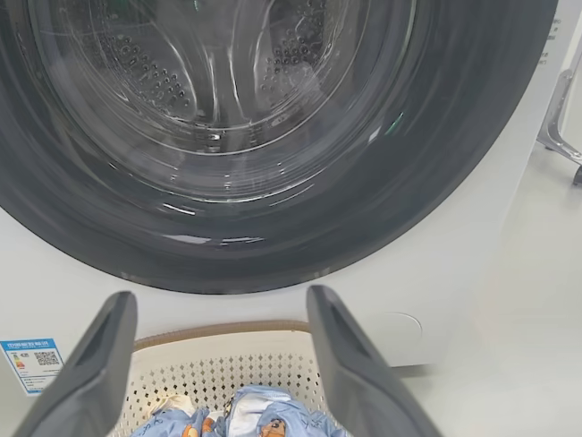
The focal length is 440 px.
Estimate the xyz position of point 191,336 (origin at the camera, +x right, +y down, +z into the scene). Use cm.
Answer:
(-11.3, 13.6, 49.1)

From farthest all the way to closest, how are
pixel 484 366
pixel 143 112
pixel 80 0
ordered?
pixel 484 366 > pixel 143 112 > pixel 80 0

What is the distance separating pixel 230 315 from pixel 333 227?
165mm

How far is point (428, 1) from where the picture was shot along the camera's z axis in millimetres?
363

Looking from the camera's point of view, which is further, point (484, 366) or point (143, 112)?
point (484, 366)

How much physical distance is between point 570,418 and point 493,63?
49.5 centimetres

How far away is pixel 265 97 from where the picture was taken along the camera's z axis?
0.432 m

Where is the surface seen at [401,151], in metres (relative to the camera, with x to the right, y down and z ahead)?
(0.095, -0.057, 0.412)

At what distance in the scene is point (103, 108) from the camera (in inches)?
14.97

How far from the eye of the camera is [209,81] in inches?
16.23

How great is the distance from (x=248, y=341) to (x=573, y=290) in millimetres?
625

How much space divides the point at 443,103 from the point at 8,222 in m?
0.410

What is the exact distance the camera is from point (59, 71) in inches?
13.82

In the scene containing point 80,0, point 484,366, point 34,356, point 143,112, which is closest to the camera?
point 80,0

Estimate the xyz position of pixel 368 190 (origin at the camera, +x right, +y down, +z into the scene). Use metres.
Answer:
(0.069, -0.025, 0.423)

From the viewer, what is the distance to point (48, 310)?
45.3 centimetres

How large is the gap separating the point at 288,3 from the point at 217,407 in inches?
18.26

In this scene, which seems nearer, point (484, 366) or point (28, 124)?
point (28, 124)

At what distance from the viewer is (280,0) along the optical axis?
390mm

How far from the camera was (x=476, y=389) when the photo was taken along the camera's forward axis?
2.097 feet

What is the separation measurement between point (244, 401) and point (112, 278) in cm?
21.4

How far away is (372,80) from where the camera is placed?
16.23 inches
